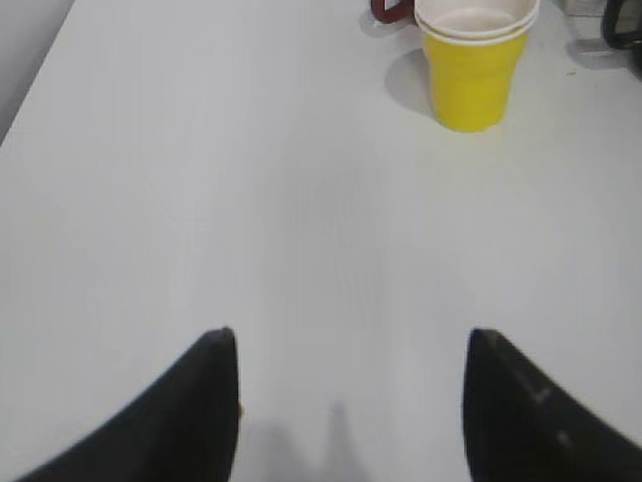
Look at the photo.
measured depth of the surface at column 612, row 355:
0.29 m.
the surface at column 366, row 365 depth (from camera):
0.31 m.
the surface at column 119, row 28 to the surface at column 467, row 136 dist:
0.33 m.
